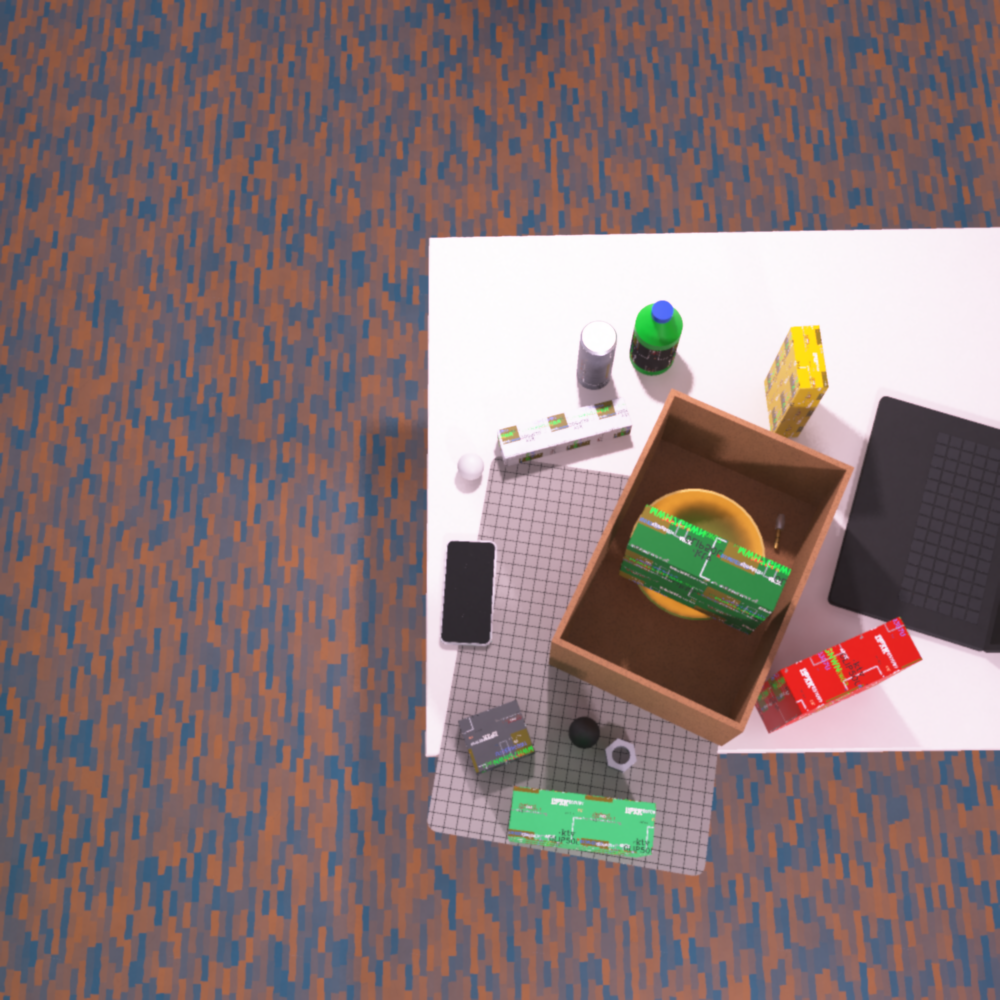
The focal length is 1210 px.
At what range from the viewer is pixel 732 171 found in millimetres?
2714

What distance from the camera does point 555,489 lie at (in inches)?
69.37

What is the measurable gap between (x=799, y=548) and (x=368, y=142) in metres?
1.534

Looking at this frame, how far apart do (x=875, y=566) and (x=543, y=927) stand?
98.7 cm

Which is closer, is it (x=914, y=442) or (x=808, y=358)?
(x=808, y=358)

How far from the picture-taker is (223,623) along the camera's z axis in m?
2.426

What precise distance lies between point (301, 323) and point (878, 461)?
1.345 meters

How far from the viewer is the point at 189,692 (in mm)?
2386

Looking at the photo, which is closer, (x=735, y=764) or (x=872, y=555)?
(x=872, y=555)

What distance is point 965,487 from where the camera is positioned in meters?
1.741

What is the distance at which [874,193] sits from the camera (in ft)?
8.829

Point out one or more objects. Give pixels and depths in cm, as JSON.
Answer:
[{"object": "ball", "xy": [584, 732], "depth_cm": 161.5}]

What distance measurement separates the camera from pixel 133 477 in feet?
8.273

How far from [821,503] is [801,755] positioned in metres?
0.799

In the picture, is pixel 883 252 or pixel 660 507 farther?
pixel 883 252

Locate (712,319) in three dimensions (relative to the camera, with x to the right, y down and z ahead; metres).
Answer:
(0.323, -0.274, 1.840)

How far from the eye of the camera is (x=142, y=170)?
2.741m

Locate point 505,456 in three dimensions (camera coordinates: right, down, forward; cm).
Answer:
(0.8, -6.2, 173.8)
